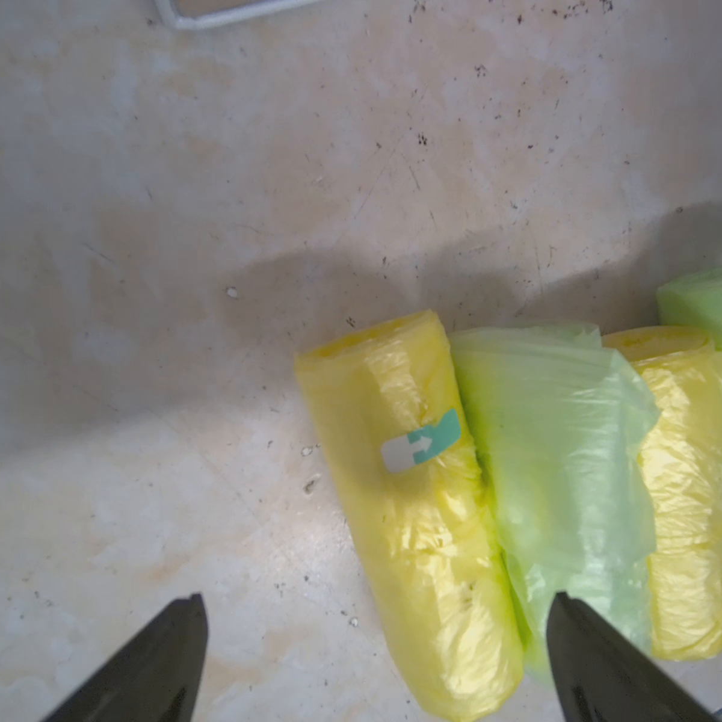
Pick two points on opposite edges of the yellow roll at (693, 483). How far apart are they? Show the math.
Physical size ≈ 12.8 cm
Opposite edges: (668, 326), (721, 650)
Size in the image = sqrt((721 - 668)^2 + (650 - 326)^2) = 328 px
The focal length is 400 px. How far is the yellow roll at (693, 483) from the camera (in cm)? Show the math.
Depth = focal length * physical size / size in the image = 400 * 12.8 / 328 = 15.6 cm
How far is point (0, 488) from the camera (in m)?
0.14
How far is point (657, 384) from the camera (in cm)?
14.2
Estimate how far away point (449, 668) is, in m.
0.14
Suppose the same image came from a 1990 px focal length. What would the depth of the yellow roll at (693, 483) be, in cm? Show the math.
Depth = focal length * physical size / size in the image = 1990 * 12.8 / 328 = 77.7 cm
